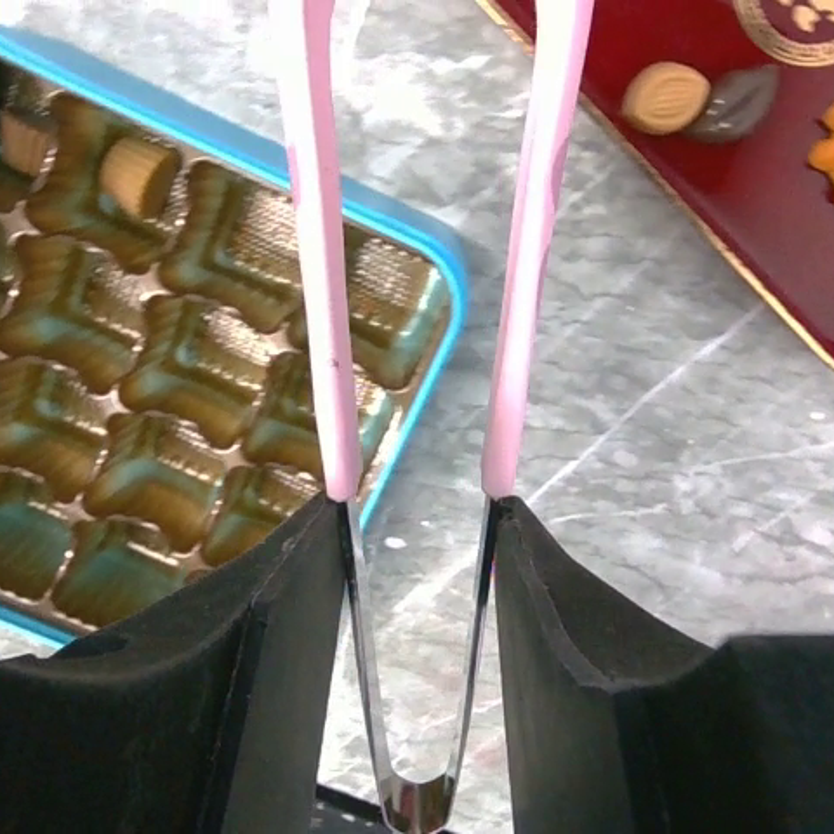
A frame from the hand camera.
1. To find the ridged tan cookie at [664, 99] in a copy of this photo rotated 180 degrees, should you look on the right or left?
left
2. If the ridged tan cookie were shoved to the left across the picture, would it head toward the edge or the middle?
the middle
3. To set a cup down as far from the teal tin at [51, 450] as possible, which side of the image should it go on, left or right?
right
